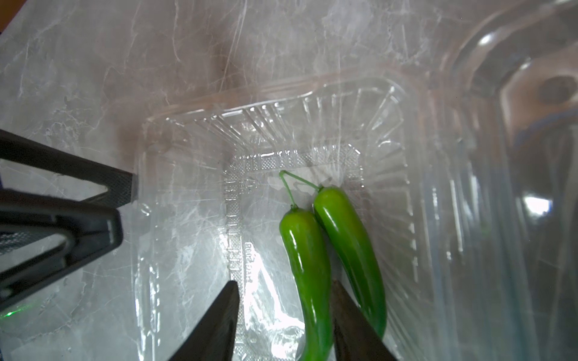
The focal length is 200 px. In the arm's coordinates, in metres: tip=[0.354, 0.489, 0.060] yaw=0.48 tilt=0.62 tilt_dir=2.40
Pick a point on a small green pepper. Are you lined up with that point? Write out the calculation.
Small green pepper: at (299, 229)
Spot straight below the gripper: (293, 277)
Error right in the image: about 0.004 m
Error up in the image: about 0.026 m
Image right, in the arm's axes = (cos(yaw), sin(yaw)) = (cos(0.48), sin(0.48)) = (0.887, 0.462)
Image up, in the arm's axes = (-sin(yaw), cos(yaw)) = (-0.462, 0.887)
Move = error right * image right + error up * image up = 0.004 * (0.887, 0.462) + 0.026 * (-0.462, 0.887) = (-0.008, 0.025) m
Goal = tip + move = (0.354, 0.489) + (-0.008, 0.025) = (0.346, 0.514) m
Length of the move = sqrt((-0.008)^2 + 0.025^2) = 0.026 m
Lined up (within 0.02 m)? 0.026 >= 0.02, so no
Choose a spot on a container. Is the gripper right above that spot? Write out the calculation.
Container: at (454, 168)
Spot straight below the gripper: (293, 277)
Error right in the image: about 0.092 m
Error up in the image: about 0.058 m
Image right, in the arm's axes = (cos(yaw), sin(yaw)) = (cos(0.48), sin(0.48)) = (0.887, 0.462)
Image up, in the arm's axes = (-sin(yaw), cos(yaw)) = (-0.462, 0.887)
Move = error right * image right + error up * image up = 0.092 * (0.887, 0.462) + 0.058 * (-0.462, 0.887) = (0.055, 0.094) m
Goal = tip + move = (0.354, 0.489) + (0.055, 0.094) = (0.409, 0.583) m
Length of the move = sqrt(0.055^2 + 0.094^2) = 0.109 m
Lined up (within 0.02 m)? 0.109 >= 0.02, so no
